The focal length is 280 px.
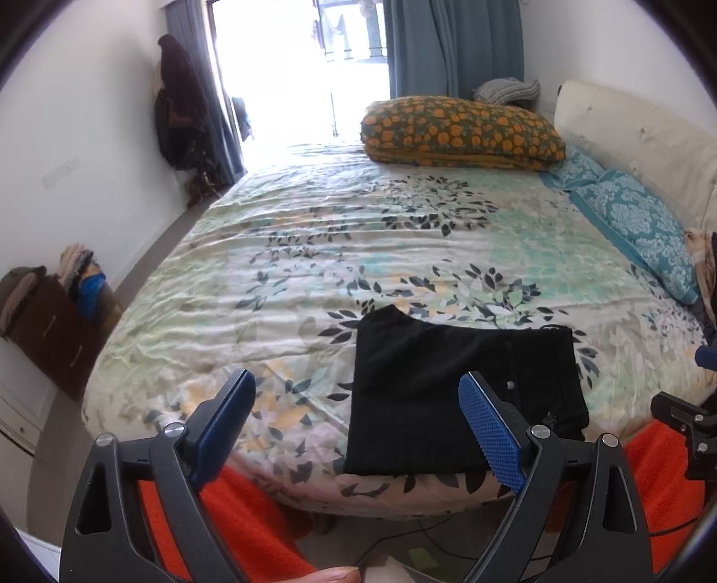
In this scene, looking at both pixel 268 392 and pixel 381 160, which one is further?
pixel 381 160

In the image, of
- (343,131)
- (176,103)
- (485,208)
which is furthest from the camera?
(343,131)

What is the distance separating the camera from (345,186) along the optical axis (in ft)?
3.086

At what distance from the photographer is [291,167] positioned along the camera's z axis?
118.3 centimetres

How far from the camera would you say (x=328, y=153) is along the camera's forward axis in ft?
4.247

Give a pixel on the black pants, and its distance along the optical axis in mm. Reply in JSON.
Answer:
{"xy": [448, 386], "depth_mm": 321}

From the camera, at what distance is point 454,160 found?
3.405 ft

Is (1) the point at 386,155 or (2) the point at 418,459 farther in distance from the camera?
(1) the point at 386,155

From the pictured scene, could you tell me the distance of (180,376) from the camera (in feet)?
1.335

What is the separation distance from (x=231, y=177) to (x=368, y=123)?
202.7 cm

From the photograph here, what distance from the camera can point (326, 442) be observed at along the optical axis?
310 millimetres

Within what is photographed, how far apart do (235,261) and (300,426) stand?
482mm

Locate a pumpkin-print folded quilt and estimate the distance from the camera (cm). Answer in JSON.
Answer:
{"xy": [462, 130], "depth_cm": 90.7}

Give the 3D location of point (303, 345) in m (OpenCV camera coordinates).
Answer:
(-0.083, 0.078, 0.436)

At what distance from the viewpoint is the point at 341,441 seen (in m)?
0.311

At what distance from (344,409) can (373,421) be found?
5.5cm

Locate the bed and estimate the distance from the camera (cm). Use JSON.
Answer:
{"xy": [314, 251], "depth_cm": 64.3}

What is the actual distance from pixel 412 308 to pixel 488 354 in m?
0.179

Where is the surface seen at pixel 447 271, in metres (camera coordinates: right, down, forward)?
(0.193, -0.052, 0.552)

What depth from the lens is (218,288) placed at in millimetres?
589
